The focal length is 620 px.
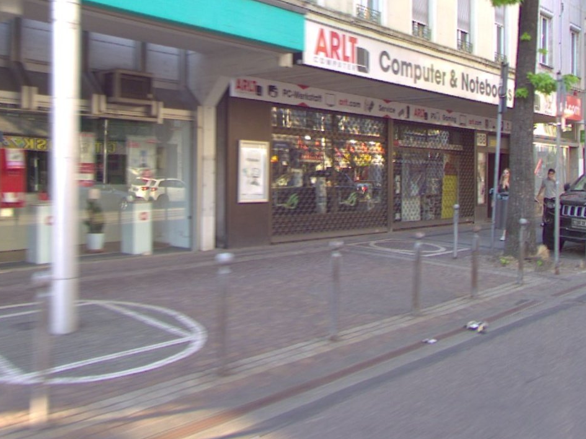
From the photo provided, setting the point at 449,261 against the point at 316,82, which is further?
the point at 316,82

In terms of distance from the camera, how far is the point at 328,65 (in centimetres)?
1068

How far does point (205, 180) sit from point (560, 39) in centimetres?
1875

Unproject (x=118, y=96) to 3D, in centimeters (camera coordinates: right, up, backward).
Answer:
(-277, 187, -945)

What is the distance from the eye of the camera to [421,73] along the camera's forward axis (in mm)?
13052

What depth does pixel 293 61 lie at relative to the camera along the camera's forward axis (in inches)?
410

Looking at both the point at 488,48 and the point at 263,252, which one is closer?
the point at 263,252

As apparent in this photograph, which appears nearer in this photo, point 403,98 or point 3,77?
point 3,77

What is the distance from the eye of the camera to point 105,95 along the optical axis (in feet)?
31.7

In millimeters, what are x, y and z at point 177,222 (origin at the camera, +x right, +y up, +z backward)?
(-2233, -56, -11705)

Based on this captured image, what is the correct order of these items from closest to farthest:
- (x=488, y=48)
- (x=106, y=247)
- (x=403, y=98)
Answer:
(x=106, y=247)
(x=403, y=98)
(x=488, y=48)

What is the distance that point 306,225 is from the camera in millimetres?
13406

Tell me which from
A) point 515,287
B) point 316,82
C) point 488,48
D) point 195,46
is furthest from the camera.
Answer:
point 488,48

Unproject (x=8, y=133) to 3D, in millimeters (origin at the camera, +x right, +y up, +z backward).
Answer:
(-7803, 2257, -16077)

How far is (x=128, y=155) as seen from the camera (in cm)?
1034

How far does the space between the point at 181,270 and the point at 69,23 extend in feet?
14.1

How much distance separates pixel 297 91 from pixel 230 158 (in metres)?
2.37

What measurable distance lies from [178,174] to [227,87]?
1857 mm

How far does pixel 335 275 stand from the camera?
9.15 m

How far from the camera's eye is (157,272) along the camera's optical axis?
870cm

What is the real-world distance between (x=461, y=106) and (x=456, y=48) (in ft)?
5.76

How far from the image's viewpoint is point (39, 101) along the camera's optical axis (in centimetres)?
875

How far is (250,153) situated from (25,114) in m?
5.72
